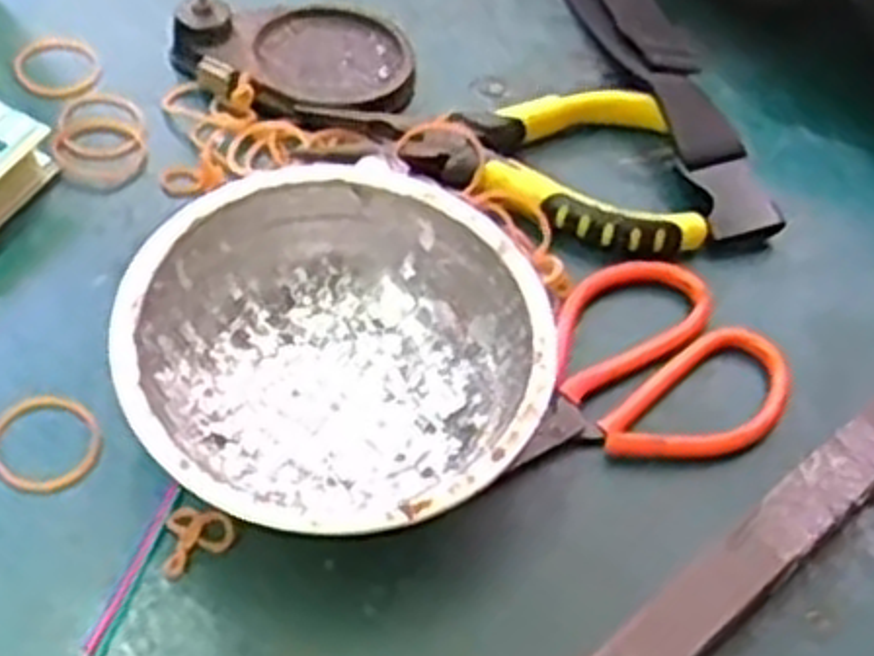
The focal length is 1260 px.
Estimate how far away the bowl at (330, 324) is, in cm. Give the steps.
Edges: (107, 348), (556, 348)
True size ≈ 13.9 cm
Apparent size = 556 − 107 = 449 px
Distance = focal length × true size ÷ apparent size = 1260 × 13.9 ÷ 449 = 39.0 cm
